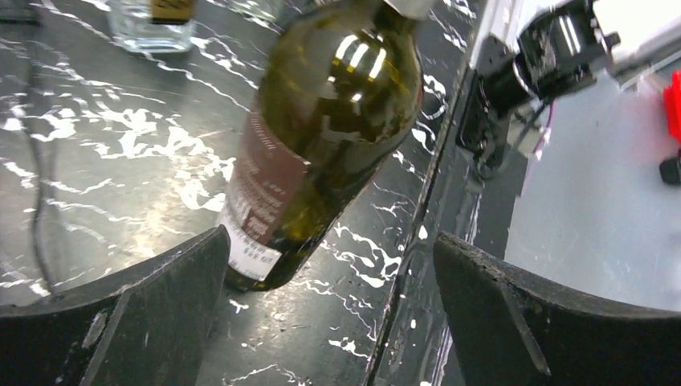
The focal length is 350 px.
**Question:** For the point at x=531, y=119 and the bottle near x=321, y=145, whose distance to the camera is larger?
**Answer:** Farther: the point at x=531, y=119

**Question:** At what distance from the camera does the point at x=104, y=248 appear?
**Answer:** Depth: 25.8 centimeters.

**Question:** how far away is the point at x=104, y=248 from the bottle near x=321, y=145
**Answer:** 21.3 centimeters

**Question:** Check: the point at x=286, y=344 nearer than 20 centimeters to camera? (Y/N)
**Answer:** N

